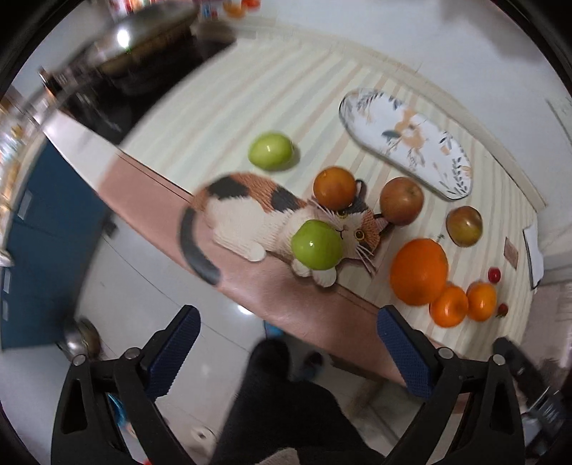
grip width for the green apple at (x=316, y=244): 57 mm
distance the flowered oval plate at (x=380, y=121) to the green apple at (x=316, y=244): 259 mm
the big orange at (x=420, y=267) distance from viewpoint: 216 mm
